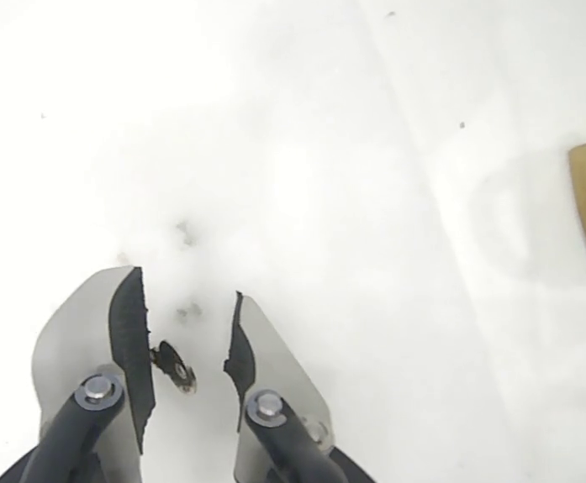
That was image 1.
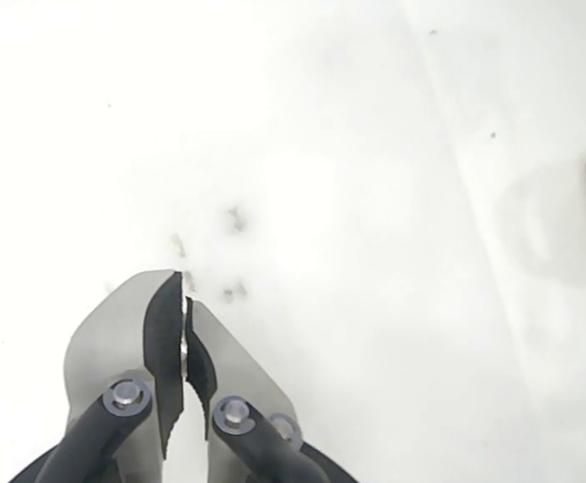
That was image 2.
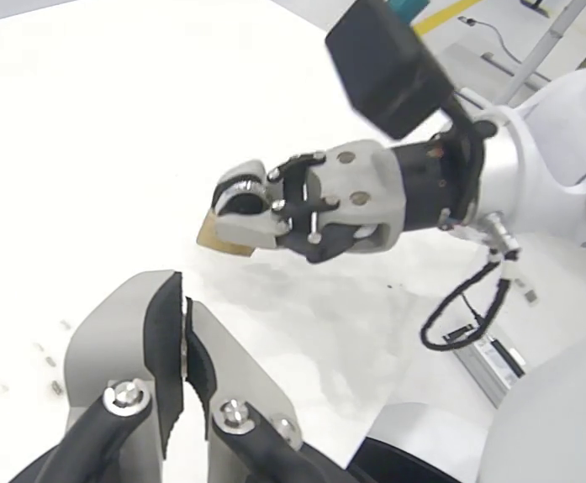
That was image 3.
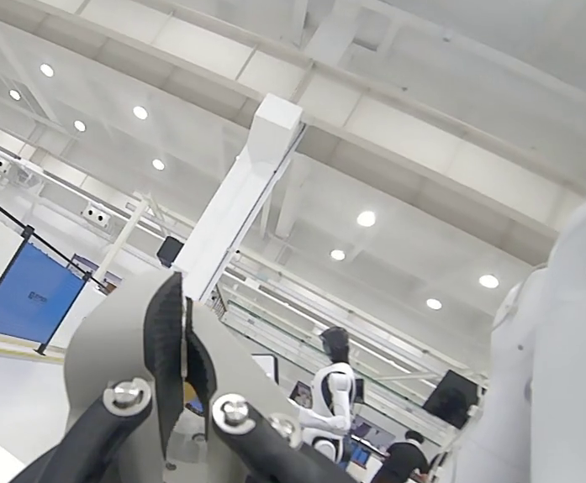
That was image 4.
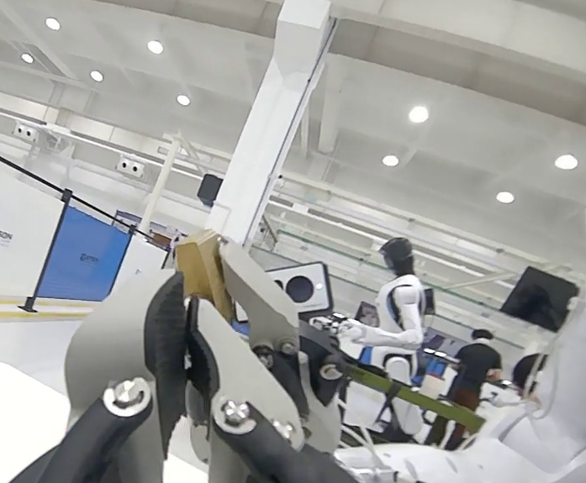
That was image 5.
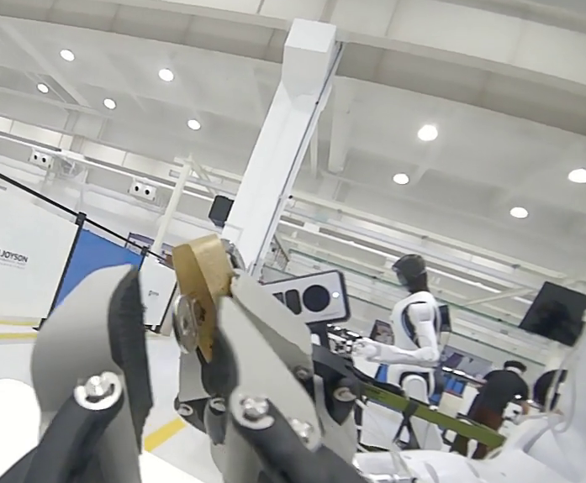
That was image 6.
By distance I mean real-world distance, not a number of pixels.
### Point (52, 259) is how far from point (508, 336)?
287.8 inches

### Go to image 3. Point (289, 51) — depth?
25.5 inches from the camera.

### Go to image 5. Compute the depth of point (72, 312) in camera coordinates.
Estimated at 141.9 inches.

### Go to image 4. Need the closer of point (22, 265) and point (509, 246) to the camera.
Point (22, 265), I think.

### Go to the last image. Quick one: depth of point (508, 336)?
It's roughly 295.1 inches from the lens.

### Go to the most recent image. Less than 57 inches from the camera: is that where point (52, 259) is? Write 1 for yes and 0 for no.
0

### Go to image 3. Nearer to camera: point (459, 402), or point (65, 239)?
Closer: point (65, 239)

